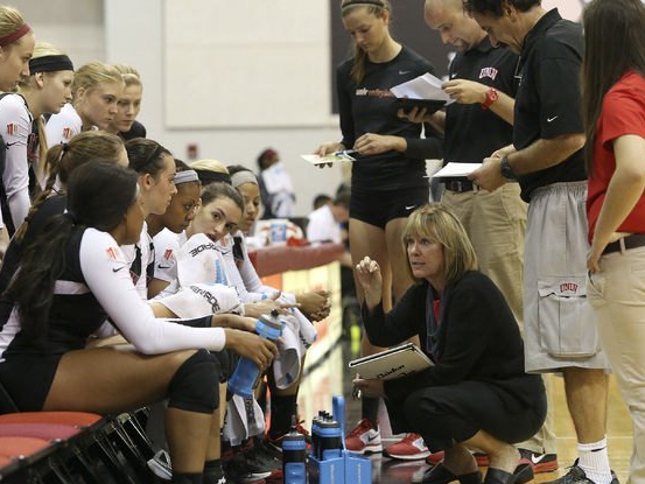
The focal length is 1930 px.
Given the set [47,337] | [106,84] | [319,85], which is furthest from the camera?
[319,85]

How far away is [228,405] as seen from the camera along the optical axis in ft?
24.3

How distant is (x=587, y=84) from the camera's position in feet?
19.6

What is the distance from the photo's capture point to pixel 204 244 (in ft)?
25.6

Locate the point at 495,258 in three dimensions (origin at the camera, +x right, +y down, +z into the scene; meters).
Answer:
(0.74, 0.07, 8.29)

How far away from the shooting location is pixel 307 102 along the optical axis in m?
28.9

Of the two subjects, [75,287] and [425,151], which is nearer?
[75,287]

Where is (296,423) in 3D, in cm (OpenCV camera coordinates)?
(-10, 72, 765)

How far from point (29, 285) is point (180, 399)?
0.56m

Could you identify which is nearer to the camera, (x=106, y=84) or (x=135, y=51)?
(x=106, y=84)

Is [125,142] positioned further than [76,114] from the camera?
No

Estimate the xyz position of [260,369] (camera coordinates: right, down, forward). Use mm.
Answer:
(-211, 435, 6600)

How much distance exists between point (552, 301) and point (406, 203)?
2.36m

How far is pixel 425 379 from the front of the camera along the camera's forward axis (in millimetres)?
7410

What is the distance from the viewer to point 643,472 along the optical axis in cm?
578

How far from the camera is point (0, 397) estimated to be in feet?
18.1

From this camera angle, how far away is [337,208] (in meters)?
23.3

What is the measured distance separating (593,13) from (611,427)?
13.7 feet

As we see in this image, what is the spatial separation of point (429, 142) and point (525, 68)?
2.18 meters

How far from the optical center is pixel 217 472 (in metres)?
6.14

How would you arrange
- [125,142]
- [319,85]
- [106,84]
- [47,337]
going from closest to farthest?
[47,337] → [125,142] → [106,84] → [319,85]

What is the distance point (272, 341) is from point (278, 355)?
2.38 feet

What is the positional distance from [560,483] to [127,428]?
1.70 meters
